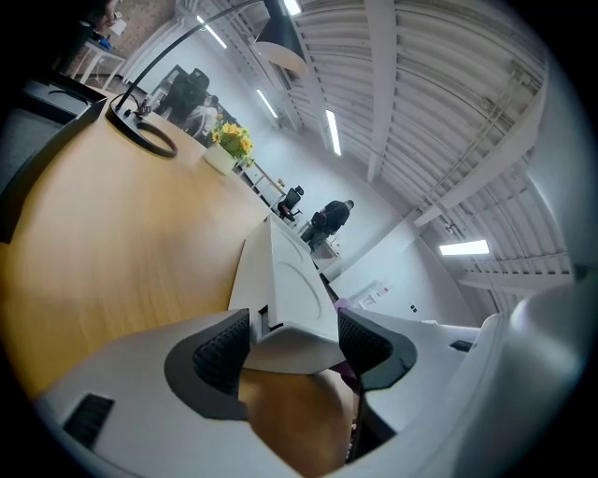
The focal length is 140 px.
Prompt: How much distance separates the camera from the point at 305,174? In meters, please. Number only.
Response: 4.09

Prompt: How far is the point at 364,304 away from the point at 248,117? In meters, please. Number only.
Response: 6.79

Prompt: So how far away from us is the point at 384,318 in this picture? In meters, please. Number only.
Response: 0.08

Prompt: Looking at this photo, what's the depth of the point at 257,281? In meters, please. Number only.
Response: 0.14

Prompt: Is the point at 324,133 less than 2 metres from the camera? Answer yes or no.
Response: no

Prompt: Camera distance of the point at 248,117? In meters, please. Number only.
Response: 3.89

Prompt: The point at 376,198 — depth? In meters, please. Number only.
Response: 3.39

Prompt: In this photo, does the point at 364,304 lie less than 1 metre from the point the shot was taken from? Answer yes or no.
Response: no

